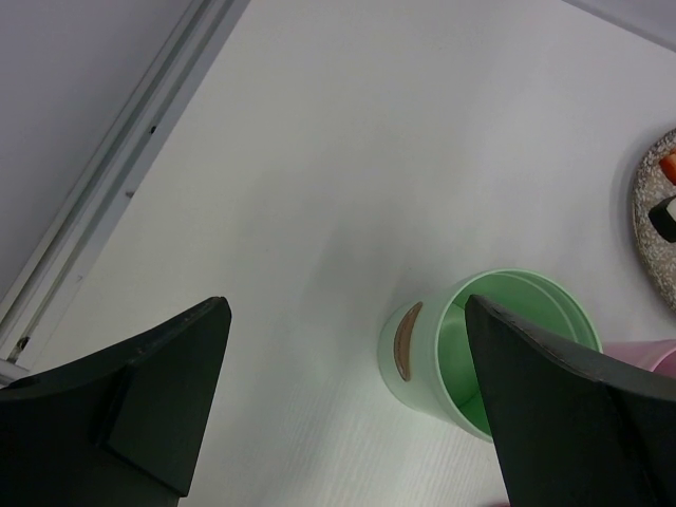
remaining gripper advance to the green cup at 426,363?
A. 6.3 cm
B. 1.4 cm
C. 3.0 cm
C
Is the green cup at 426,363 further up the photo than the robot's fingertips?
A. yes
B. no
B
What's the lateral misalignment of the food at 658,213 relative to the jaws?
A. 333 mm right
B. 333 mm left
A
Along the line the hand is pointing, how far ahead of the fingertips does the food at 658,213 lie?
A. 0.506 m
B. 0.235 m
B
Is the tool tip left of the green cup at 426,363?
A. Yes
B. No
A
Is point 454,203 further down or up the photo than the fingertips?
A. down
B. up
B
